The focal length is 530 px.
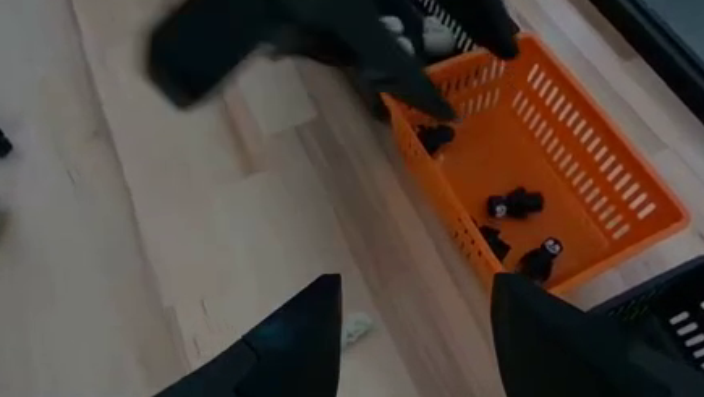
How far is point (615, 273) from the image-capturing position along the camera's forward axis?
1.058 feet

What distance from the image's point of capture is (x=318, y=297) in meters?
0.092

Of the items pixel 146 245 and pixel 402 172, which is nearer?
pixel 146 245

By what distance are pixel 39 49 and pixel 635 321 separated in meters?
0.447

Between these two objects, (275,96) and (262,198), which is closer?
(262,198)

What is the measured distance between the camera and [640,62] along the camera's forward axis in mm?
407

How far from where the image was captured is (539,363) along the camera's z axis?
0.081 meters

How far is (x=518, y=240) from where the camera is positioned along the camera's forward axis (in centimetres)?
32.8

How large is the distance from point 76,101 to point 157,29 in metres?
0.249

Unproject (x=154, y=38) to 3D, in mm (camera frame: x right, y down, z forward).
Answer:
(-61, -50, 165)

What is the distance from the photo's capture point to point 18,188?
340 mm

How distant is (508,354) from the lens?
0.094 m

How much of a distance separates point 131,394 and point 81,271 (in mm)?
82

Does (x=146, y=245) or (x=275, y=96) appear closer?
(x=146, y=245)

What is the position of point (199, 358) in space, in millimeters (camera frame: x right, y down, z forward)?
(-84, 89, 291)

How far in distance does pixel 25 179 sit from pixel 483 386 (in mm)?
312

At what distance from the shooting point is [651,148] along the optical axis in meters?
0.368
